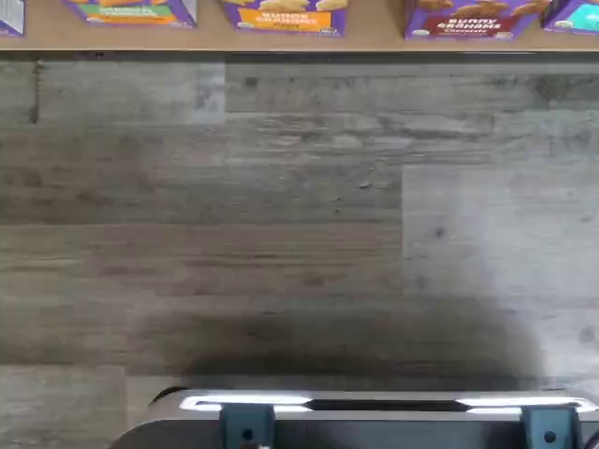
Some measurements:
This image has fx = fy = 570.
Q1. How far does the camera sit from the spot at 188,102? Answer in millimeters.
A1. Approximately 805 millimeters

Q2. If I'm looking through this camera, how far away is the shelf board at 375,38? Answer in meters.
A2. Approximately 0.727 meters

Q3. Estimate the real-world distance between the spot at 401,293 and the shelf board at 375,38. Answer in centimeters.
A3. Approximately 34.2 centimeters

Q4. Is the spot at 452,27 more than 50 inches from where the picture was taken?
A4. Nope

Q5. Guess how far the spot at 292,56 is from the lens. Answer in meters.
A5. Approximately 0.799 meters

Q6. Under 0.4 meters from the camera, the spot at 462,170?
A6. Nope

